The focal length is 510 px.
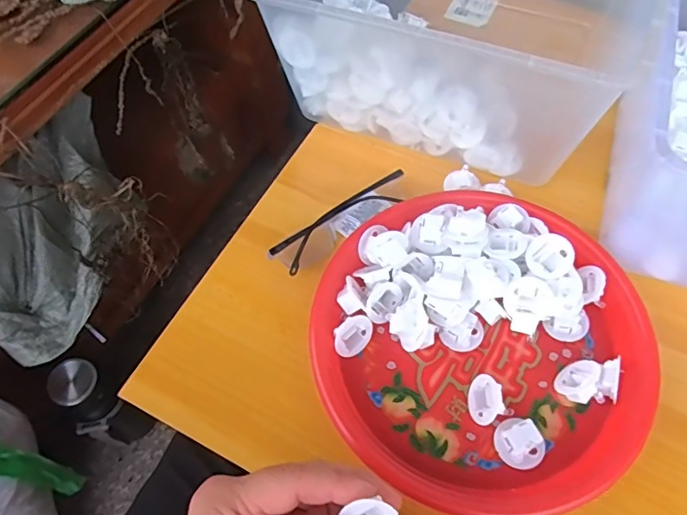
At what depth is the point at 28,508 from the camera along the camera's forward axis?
595mm

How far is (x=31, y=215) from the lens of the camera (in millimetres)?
599

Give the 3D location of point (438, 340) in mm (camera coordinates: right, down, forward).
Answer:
(72, 62, 380)

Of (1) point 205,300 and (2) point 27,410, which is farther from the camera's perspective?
(2) point 27,410

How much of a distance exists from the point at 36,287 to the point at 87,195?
0.159m

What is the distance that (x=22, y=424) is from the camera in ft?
1.950

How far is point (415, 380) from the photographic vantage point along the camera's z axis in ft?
1.207

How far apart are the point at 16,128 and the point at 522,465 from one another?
0.534 m

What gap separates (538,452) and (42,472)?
555 mm

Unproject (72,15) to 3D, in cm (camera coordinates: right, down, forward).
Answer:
(-28.0, -25.0, 52.7)

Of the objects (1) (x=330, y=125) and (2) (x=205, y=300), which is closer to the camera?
(2) (x=205, y=300)

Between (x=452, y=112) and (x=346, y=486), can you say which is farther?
(x=452, y=112)

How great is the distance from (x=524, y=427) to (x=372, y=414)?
4.01 inches

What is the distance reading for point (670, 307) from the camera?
1.285ft

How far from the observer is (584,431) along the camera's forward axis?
1.137ft

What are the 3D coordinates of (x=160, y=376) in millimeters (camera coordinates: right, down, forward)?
(-135, 88, 374)

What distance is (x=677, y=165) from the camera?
0.285 metres

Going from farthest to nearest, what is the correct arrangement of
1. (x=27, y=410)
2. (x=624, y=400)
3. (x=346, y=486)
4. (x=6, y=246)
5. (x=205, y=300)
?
(x=27, y=410) > (x=6, y=246) > (x=205, y=300) > (x=624, y=400) > (x=346, y=486)

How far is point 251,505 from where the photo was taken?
0.772 feet

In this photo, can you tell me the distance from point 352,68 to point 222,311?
0.230m

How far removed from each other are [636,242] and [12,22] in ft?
2.065

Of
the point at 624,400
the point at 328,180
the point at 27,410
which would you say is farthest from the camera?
the point at 27,410

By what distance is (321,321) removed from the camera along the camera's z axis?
1.220 ft
